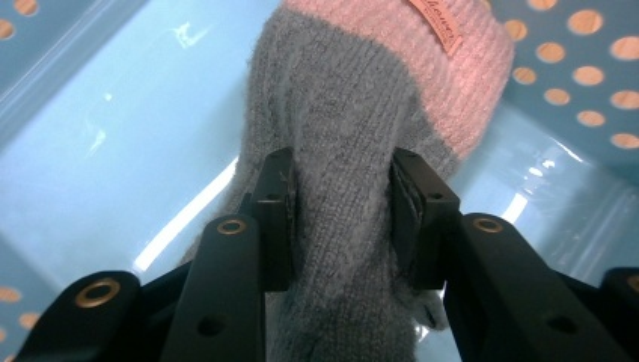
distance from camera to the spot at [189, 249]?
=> 14.4 centimeters
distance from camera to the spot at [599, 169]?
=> 14.5 centimeters
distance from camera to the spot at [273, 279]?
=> 8.1 centimeters
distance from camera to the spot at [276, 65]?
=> 11.3 centimeters
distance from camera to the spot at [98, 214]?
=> 15.5 centimeters
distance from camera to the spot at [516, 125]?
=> 15.2 centimeters
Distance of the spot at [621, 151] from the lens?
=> 13.1 centimeters
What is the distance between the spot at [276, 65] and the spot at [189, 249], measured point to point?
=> 8.8 centimeters
